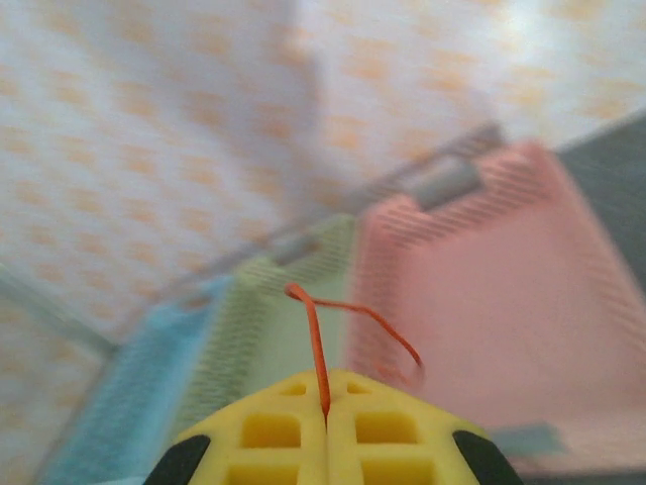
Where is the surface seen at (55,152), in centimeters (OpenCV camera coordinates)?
(-40.7, -13.0, 58.5)

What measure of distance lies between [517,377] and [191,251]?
1.765ft

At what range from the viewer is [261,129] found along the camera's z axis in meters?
0.53

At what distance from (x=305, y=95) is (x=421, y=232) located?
0.22m

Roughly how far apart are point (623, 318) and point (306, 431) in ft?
1.08

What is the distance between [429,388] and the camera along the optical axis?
357 millimetres

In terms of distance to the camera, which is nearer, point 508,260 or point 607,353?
point 607,353

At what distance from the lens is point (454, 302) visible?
16.17 inches

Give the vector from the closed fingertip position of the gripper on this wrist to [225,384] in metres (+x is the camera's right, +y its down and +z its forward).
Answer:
(-0.125, 0.142, 0.388)

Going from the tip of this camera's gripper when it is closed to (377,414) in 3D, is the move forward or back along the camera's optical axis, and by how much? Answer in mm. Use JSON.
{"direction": "back", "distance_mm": 22}

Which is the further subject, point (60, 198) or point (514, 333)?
point (60, 198)

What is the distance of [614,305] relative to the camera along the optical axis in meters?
0.31

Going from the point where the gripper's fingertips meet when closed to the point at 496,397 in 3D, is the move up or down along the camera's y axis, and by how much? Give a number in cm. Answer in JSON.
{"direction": "down", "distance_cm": 9.3}

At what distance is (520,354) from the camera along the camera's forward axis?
0.33 m

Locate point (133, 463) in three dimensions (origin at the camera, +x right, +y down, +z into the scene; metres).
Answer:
(-0.263, 0.305, 0.532)

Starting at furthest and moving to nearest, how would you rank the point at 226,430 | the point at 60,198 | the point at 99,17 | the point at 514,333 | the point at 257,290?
the point at 60,198
the point at 257,290
the point at 99,17
the point at 514,333
the point at 226,430

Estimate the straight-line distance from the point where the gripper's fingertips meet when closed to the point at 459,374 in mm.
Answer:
294

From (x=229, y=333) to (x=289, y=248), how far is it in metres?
0.14

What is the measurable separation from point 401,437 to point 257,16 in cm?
47.6

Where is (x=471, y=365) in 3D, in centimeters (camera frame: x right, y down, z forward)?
(12.9, 11.2, 34.9)

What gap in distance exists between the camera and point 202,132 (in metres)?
0.54

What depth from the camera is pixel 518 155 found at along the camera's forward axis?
1.326 ft

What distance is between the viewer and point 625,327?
11.64 inches

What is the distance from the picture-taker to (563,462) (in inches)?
9.48

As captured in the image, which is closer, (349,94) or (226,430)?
(226,430)

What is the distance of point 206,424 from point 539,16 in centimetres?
49.8

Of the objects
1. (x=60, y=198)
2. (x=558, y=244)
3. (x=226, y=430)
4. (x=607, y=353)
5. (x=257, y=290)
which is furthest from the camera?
(x=60, y=198)
